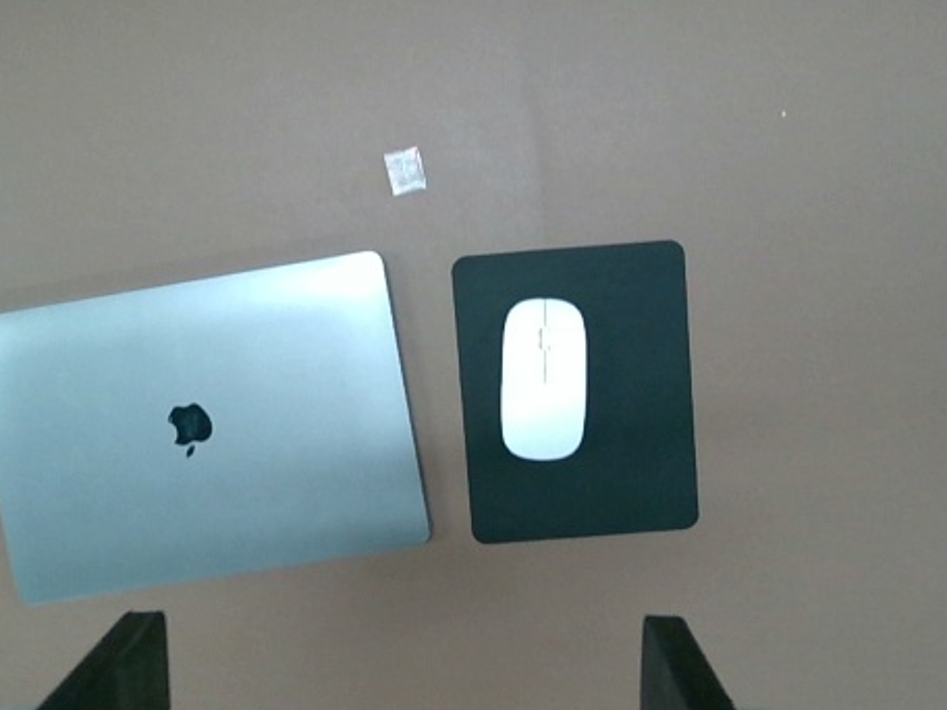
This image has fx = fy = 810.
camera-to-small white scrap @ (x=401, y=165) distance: 562 mm
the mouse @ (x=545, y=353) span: 115 mm
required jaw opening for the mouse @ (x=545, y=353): 59 mm
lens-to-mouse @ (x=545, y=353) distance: 568 mm
